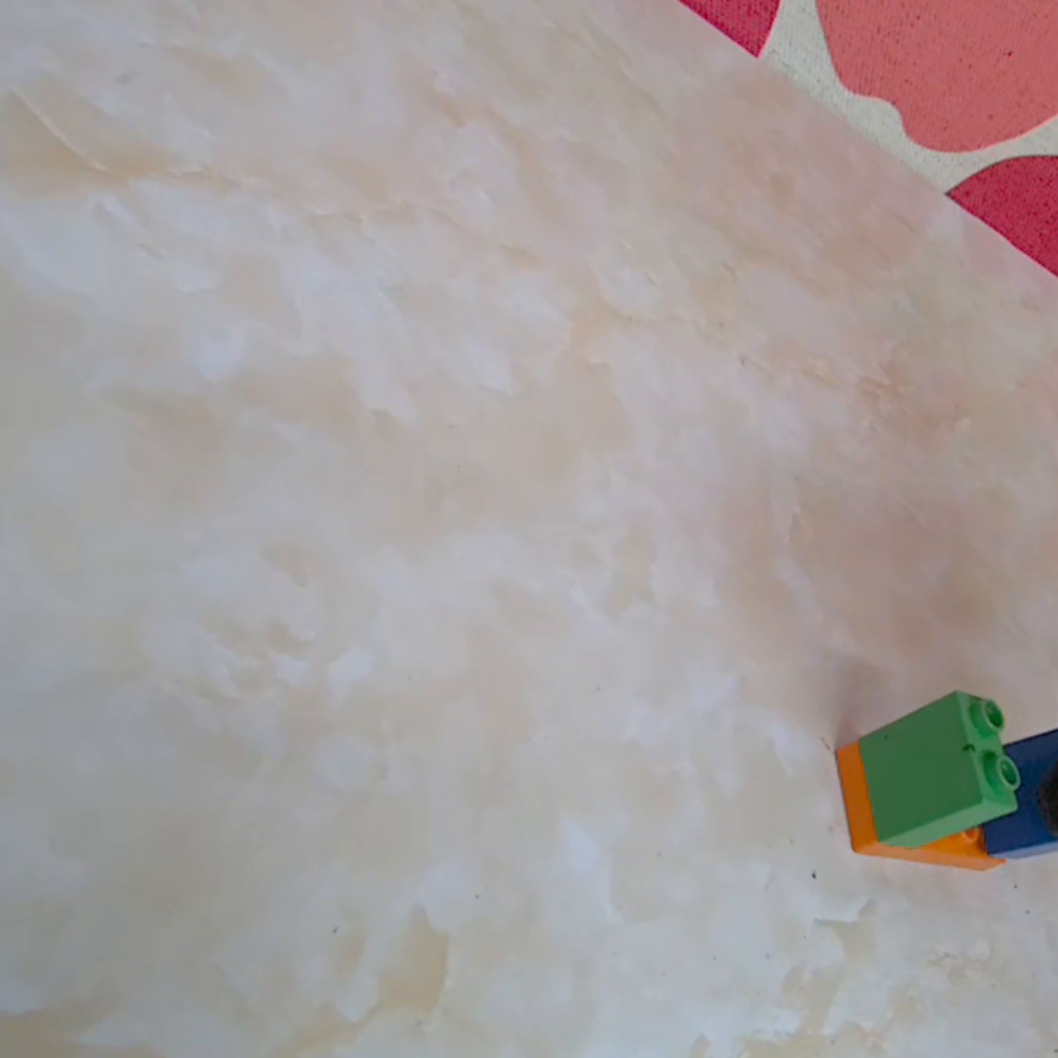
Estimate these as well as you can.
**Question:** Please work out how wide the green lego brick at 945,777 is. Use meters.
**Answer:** Looks like 0.040 m.

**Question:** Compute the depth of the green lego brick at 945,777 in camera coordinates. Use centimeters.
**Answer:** 28.4 cm or so.

